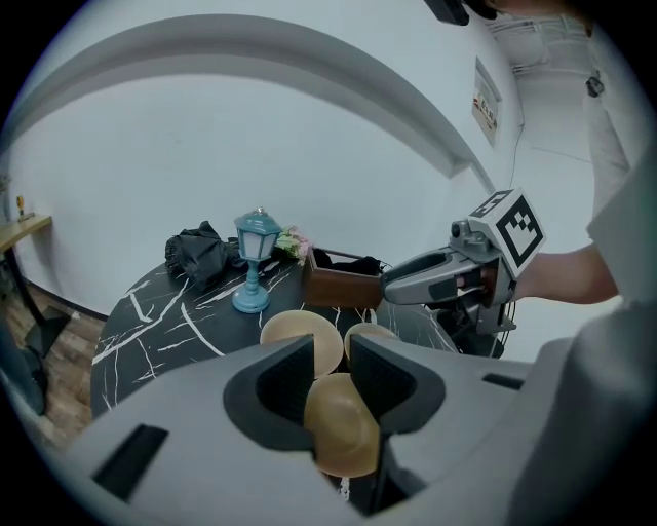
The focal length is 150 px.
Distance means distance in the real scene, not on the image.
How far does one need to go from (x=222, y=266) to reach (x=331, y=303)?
265mm

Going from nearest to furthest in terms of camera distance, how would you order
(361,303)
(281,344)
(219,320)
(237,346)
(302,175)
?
(281,344) → (237,346) → (219,320) → (361,303) → (302,175)

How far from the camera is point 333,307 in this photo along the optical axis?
360 millimetres

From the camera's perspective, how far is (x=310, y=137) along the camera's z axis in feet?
1.587

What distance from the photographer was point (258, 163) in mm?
472

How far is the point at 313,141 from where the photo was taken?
0.494m

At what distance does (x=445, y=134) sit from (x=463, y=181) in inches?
13.18

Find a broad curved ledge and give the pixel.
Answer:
[308,46]

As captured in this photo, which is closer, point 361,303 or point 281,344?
point 281,344

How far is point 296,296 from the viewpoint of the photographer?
359 millimetres

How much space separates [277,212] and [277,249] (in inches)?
7.41

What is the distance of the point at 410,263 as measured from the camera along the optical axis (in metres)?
0.196

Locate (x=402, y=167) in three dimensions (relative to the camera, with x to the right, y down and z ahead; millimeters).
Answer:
(361, -457, 659)

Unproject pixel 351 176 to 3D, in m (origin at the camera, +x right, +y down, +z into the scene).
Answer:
(0.091, -0.356, 0.605)

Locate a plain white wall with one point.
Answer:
[185, 164]

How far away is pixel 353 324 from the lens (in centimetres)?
32.7

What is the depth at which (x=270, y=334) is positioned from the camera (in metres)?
0.205

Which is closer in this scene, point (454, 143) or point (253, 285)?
point (253, 285)

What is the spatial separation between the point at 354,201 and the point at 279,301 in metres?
0.536

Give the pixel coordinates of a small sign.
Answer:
[485, 103]
